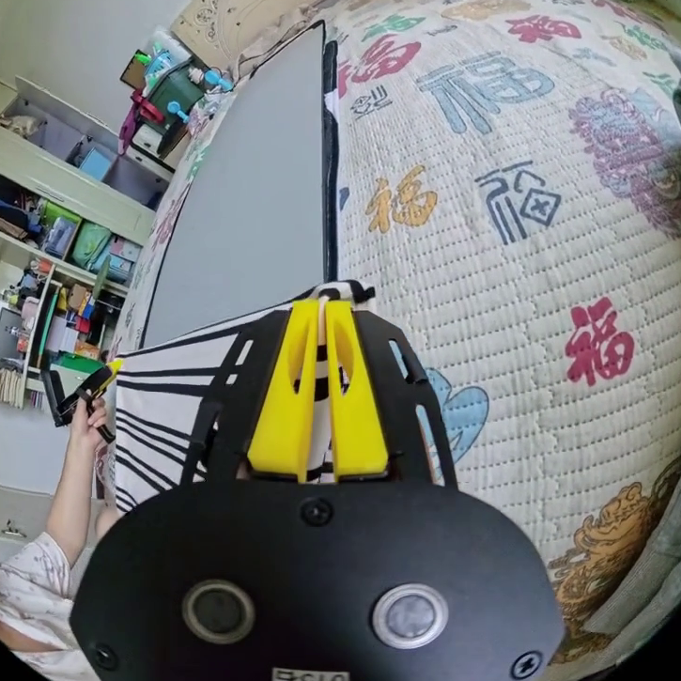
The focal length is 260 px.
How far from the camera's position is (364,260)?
0.890 ft

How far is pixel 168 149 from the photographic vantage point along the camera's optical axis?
158.7cm

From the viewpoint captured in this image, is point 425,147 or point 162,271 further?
point 162,271

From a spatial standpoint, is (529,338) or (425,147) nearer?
(529,338)

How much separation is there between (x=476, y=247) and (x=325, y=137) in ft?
0.983

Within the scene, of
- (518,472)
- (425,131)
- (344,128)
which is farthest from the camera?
(344,128)

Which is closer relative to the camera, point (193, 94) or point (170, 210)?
point (170, 210)

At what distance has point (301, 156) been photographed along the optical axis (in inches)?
13.92

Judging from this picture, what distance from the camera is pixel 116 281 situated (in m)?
2.384

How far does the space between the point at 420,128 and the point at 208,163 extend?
73.6 centimetres

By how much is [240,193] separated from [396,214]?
0.340 meters

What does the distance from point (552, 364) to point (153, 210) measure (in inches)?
150.20

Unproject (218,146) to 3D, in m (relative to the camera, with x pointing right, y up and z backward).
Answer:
(-0.413, 0.655, -0.689)

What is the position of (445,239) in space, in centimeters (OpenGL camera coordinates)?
(10.1, 9.2, -22.9)

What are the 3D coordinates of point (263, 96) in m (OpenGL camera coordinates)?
(-0.244, 0.797, -0.615)

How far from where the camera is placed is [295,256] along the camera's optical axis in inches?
11.83

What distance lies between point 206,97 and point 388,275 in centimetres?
212.2

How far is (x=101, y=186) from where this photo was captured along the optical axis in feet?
6.286

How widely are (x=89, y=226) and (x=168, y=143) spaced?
1.418m

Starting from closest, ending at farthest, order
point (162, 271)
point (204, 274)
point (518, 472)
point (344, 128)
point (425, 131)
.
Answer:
point (518, 472) < point (425, 131) < point (344, 128) < point (204, 274) < point (162, 271)

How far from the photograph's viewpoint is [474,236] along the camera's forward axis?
0.214 meters

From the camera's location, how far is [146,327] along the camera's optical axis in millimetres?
591

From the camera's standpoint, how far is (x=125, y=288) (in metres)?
2.300
